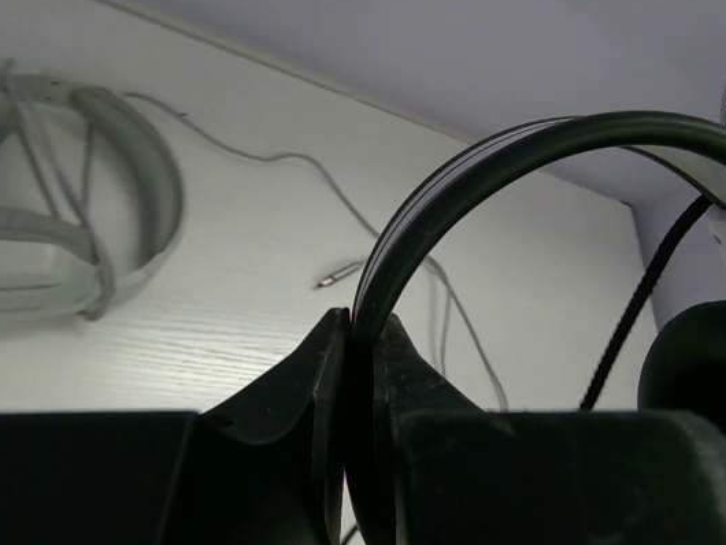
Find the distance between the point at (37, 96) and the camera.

About 0.418 m.

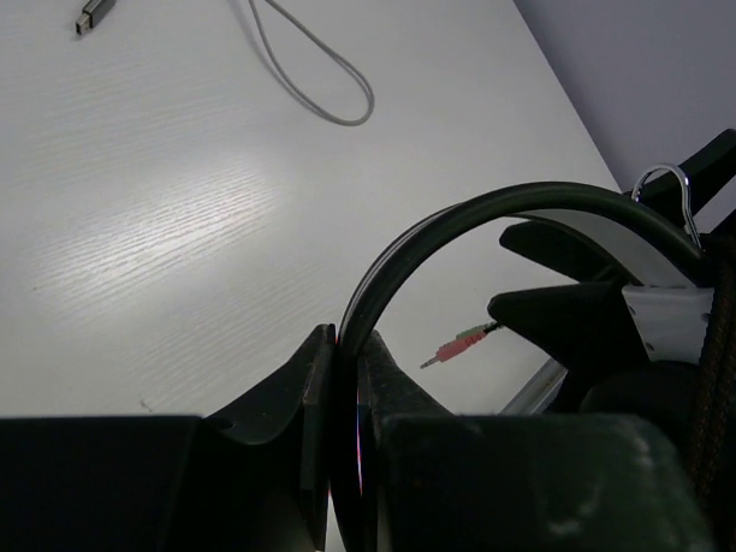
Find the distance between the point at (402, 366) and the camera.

About 0.420 m.

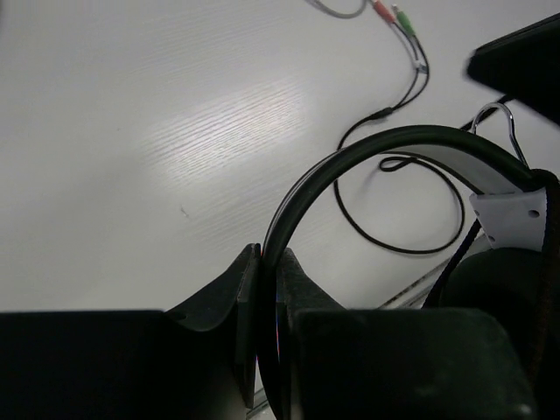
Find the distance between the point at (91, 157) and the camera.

About 0.321 m.

